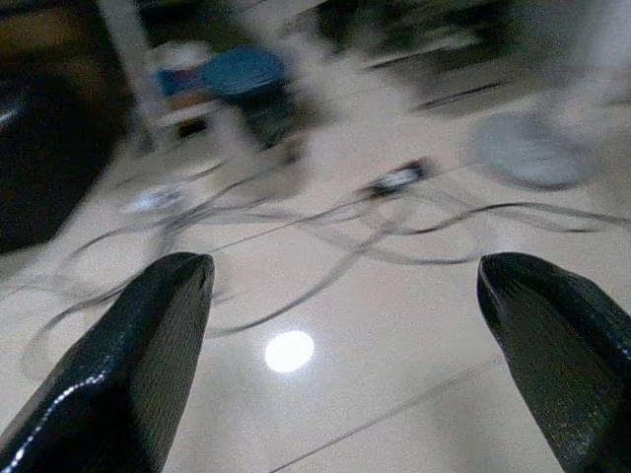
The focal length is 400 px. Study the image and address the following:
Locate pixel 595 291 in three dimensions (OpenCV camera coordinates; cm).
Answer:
(5.1, 1.1, 7.2)

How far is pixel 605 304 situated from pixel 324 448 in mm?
797

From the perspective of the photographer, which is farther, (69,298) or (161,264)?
(69,298)

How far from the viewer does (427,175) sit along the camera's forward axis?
120.0 centimetres

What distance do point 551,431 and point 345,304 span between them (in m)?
0.862

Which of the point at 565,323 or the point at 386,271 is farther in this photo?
the point at 386,271

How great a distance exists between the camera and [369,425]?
0.777m

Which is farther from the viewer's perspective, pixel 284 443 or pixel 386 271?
pixel 386 271

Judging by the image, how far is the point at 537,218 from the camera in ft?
3.489

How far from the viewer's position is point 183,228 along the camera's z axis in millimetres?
1122

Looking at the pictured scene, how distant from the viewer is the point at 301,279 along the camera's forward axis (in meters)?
0.982

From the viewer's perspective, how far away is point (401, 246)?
1028 millimetres

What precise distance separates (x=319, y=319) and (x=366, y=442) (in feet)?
0.880

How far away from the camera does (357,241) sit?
104.8 cm

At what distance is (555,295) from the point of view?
75mm

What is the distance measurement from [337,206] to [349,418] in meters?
0.567

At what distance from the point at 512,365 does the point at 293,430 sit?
2.557 feet

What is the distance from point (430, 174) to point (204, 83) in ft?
2.273

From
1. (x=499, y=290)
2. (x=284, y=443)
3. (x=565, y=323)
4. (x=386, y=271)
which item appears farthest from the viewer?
(x=386, y=271)

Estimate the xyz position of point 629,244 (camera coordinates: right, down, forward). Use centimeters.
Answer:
(77.8, 3.3, 98.5)

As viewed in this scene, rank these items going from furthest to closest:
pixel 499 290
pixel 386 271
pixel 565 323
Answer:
pixel 386 271 > pixel 499 290 > pixel 565 323

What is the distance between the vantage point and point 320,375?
83.7 centimetres

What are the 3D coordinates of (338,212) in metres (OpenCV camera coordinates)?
(0.064, -0.054, 1.123)
